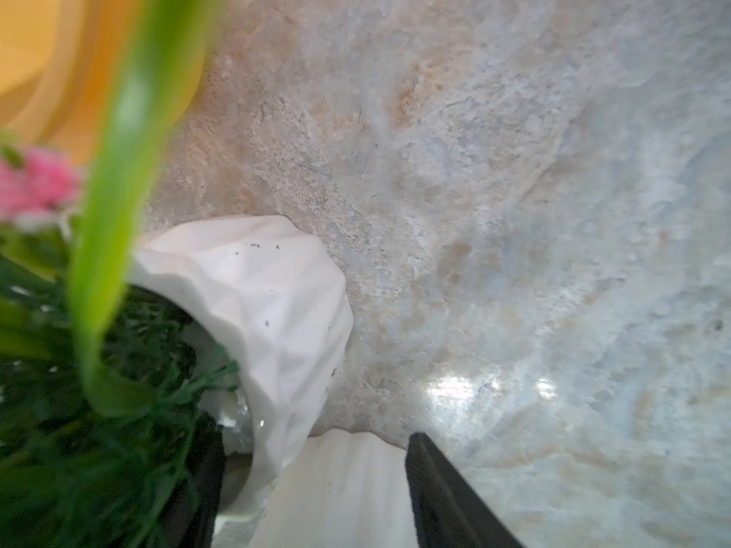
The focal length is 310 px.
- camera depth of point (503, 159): 124 mm
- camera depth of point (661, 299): 129 mm
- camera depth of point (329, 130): 128 mm
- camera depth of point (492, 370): 142 mm
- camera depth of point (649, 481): 145 mm
